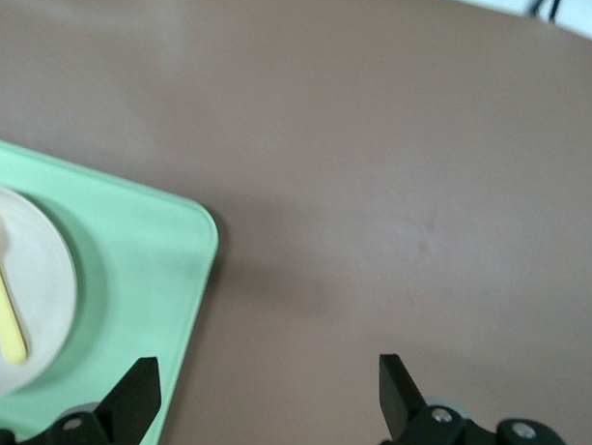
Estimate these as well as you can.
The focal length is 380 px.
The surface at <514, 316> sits 34.9 cm from the camera.
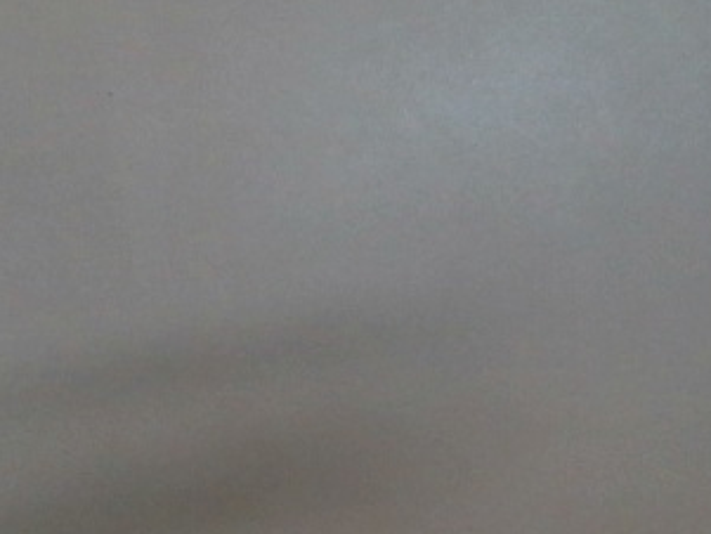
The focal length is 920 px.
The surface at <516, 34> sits 61.1 cm from the camera.
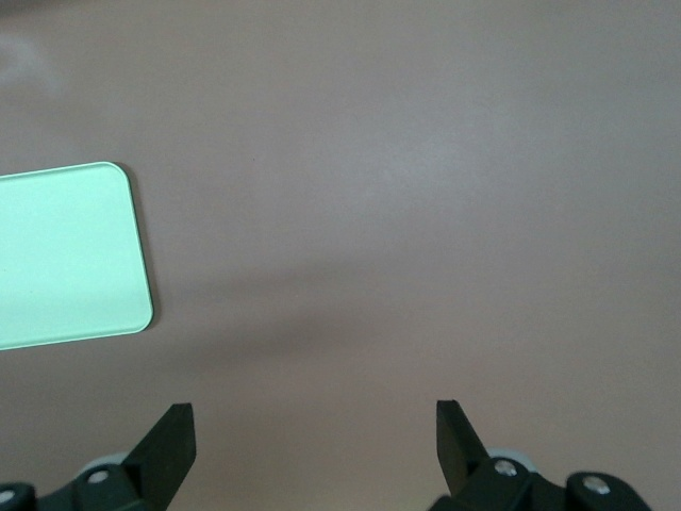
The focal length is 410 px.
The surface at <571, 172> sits 60.6 cm from the camera.
